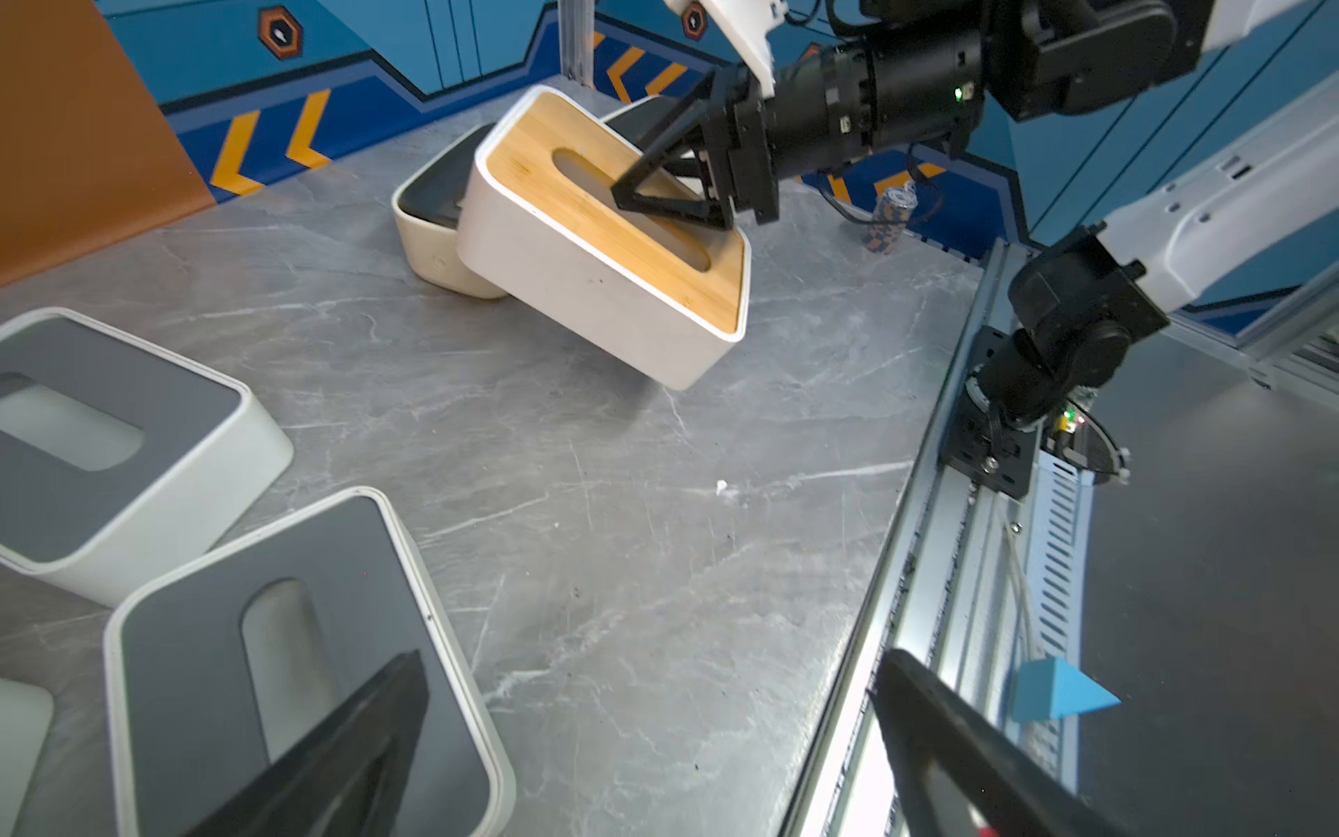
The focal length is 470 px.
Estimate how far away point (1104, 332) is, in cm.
33.4
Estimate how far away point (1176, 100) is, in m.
0.48
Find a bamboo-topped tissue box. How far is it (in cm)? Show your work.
Pixel: (639, 280)
Edges: (476, 151), (736, 342)
Apparent size = √((736 − 476)² + (342 − 151)²) = 323 px
Physical size ≈ 17.0 cm
Distance = focal length × physical size / apparent size = 470 × 17.0 / 323 = 24.7 cm
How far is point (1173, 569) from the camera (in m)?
0.36
